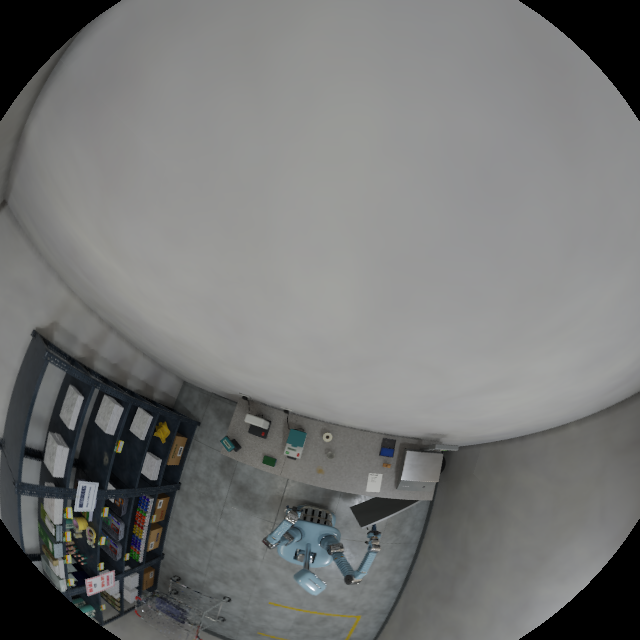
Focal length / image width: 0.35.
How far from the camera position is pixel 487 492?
1.085m

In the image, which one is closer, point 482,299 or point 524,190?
point 524,190

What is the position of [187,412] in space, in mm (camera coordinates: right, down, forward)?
(-1672, 1167, 2362)

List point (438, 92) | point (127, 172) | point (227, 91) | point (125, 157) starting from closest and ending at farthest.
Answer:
point (438, 92)
point (227, 91)
point (125, 157)
point (127, 172)

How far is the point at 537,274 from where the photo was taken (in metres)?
0.176

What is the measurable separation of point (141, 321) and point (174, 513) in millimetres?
2681

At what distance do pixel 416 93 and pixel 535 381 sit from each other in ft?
2.075

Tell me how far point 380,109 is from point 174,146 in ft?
0.699

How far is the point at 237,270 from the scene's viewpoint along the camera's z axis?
32.8 centimetres

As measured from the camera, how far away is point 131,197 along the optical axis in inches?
8.95

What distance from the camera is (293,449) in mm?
1422

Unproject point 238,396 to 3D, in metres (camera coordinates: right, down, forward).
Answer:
(-0.705, 0.662, 1.803)

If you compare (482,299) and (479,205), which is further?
(482,299)

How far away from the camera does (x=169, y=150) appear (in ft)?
0.539

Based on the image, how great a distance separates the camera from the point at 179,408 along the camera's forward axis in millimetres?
2378

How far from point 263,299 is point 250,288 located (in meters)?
0.031

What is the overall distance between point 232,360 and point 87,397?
3.970 ft

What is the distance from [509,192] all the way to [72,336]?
2.219m

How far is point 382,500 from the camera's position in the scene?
1.610 m

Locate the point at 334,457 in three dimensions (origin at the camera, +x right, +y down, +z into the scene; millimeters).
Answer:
(106, 1008, 1452)

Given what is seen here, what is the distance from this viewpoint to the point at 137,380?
175.1cm

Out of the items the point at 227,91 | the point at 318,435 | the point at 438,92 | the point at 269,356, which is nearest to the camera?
the point at 438,92

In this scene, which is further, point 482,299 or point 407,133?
point 482,299
